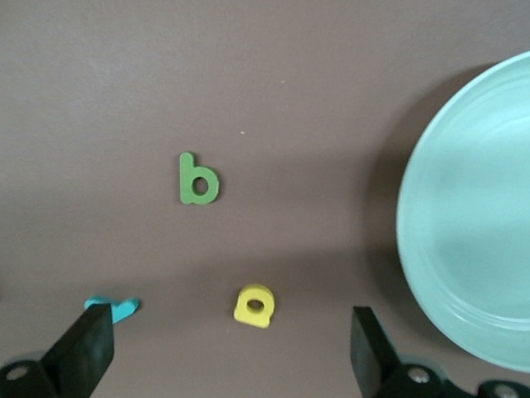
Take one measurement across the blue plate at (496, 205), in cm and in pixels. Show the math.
Real span ≈ 18.0 cm
Opposite edges: (496, 65), (496, 362)
Span in the image = 362 − 65 = 297 px
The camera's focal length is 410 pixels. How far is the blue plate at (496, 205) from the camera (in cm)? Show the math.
Depth = focal length × real span ÷ span in the image = 410 × 18.0 ÷ 297 = 24.8 cm
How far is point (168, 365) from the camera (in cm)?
27.7
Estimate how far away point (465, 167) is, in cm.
25.2
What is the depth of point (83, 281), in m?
0.269
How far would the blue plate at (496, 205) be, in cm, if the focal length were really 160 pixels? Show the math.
Depth = focal length × real span ÷ span in the image = 160 × 18.0 ÷ 297 = 9.7 cm
